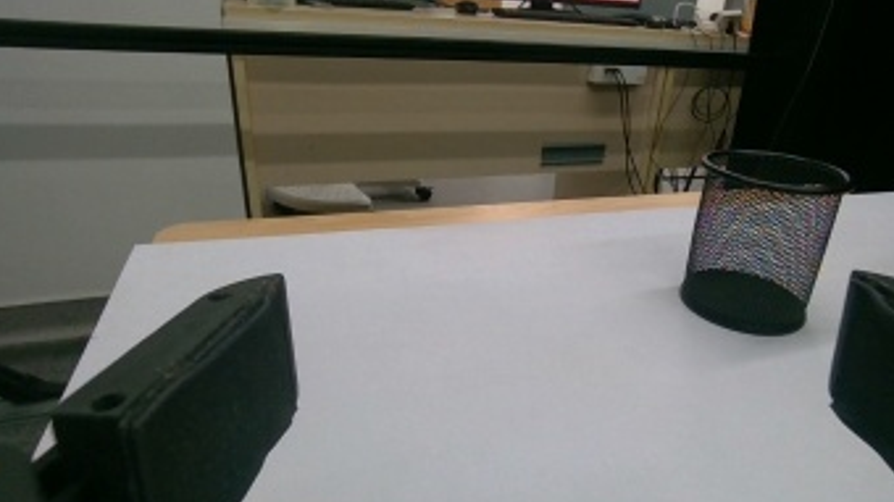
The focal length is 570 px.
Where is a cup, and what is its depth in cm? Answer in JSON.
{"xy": [766, 243], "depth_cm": 34.3}
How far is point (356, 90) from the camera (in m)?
1.396
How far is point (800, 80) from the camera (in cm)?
137.2
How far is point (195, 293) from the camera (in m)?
0.362
